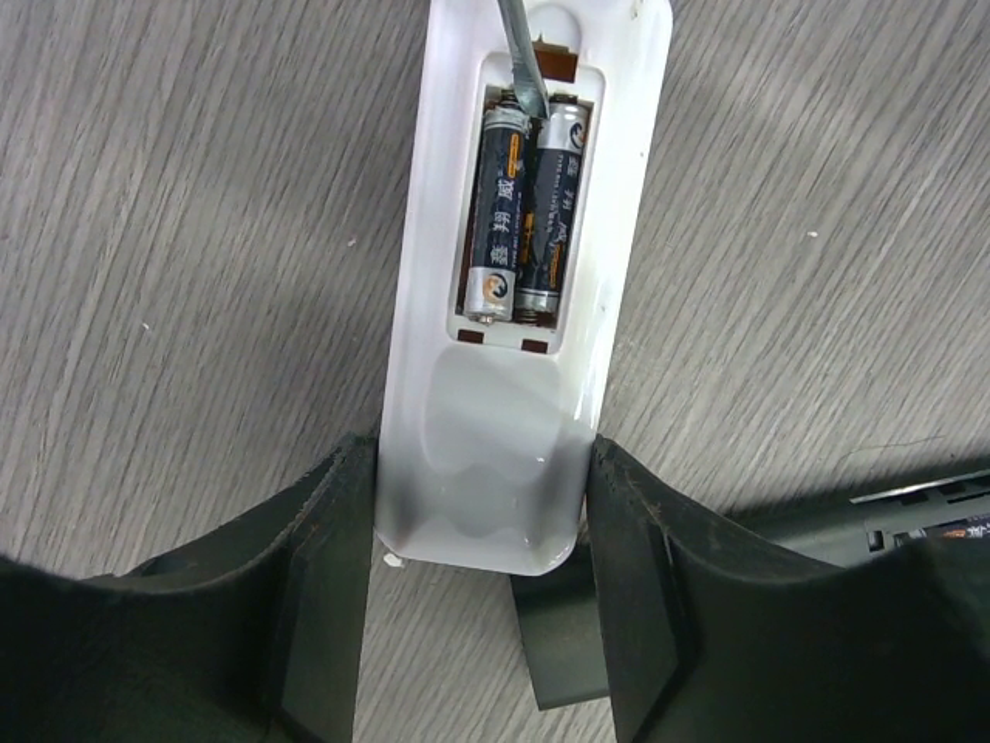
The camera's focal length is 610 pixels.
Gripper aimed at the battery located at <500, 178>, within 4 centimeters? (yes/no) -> no
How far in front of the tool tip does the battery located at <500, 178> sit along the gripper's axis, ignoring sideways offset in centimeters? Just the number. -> 2.7
